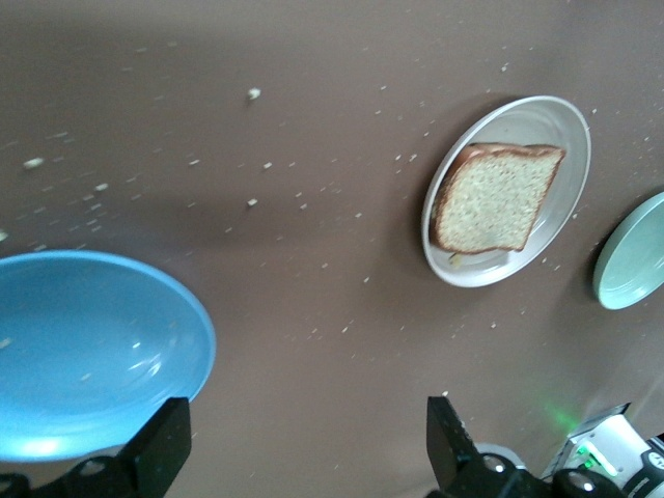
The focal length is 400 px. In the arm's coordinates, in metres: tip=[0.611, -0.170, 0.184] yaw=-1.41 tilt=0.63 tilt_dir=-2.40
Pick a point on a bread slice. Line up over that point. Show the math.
Bread slice: at (496, 184)
Where the gripper would land: (229, 208)
Gap right in the picture ≈ 0.241 m
Gap up in the picture ≈ -0.018 m, after correcting for the viewing angle (in raw pixels, the point is above the landing spot)
Picture right, in the arm's axes = (cos(yaw), sin(yaw)) = (cos(-1.41), sin(-1.41)) = (0.160, -0.987)
Picture up, in the arm's axes = (-sin(yaw), cos(yaw)) = (0.987, 0.160)
Move = gap right × picture right + gap up × picture up = 0.241 × (0.160, -0.987) + (-0.018) × (0.987, 0.160) = (0.021, -0.241) m
New position = tip + move = (0.611, -0.170) + (0.021, -0.241) = (0.632, -0.411) m
Distance to move = √(0.021² + (-0.241)²) = 0.242 m
Lined up before the move (within 0.02 m)? 0.242 ≥ 0.02, so no
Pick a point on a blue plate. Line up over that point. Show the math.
Blue plate: at (105, 337)
Where the gripper would land: (229, 208)
Gap right in the picture ≈ -0.114 m
Gap up in the picture ≈ -0.085 m
Picture right, in the arm's axes = (cos(yaw), sin(yaw)) = (cos(-1.41), sin(-1.41)) = (0.160, -0.987)
Picture up, in the arm's axes = (-sin(yaw), cos(yaw)) = (0.987, 0.160)
Move = gap right × picture right + gap up × picture up = -0.114 × (0.160, -0.987) + (-0.085) × (0.987, 0.160) = (-0.102, 0.099) m
New position = tip + move = (0.611, -0.170) + (-0.102, 0.099) = (0.509, -0.071) m
Distance to move = √((-0.102)² + 0.099²) = 0.142 m
Lined up before the move (within 0.02 m)? 0.142 ≥ 0.02, so no
